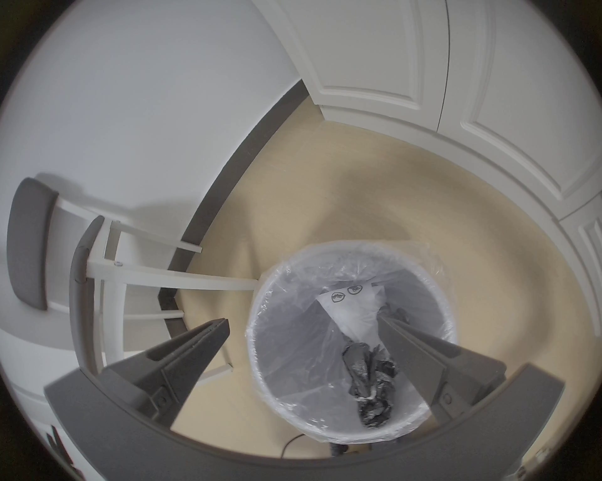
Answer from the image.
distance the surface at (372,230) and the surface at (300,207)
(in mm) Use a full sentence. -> Measured in 3D, the distance from the surface at (372,230) to the surface at (300,207) is 222 mm.
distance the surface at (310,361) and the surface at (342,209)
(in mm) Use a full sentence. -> Measured in 3D, the distance from the surface at (310,361) to the surface at (342,209) is 363 mm.
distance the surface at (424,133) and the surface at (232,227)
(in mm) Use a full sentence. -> Measured in 3D, the distance from the surface at (424,133) to the surface at (232,227) is 699 mm.
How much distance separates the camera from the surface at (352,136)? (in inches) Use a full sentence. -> Seen from the camera, the surface at (352,136) lies at a depth of 18.6 in.
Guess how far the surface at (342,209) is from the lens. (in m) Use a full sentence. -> The surface at (342,209) appears at a camera distance of 0.432 m.
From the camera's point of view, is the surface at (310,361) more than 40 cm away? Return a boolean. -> False
